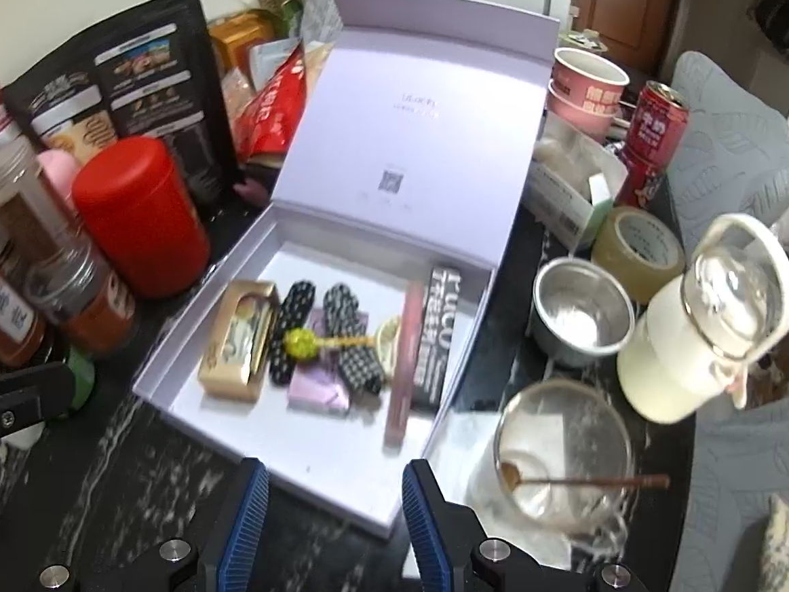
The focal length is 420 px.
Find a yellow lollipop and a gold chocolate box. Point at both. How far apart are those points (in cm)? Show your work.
Yellow lollipop: pixel (300, 344), depth ≈ 32.4 cm
Gold chocolate box: pixel (239, 347), depth ≈ 33.1 cm
Difference across the image ≈ 5.0 cm
Depth difference = 33.1 - 32.4 = 0.7 cm
Straight-line distance = sqrt(difference across the image^2 + depth difference^2) = sqrt(5.0^2 + 0.7^2) = 5.0 cm
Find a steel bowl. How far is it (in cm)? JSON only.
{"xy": [581, 310], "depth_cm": 34.7}
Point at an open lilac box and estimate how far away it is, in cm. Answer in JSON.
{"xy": [201, 303], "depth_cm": 35.1}
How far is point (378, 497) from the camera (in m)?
0.301
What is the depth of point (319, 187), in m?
0.367
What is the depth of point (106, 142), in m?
0.349
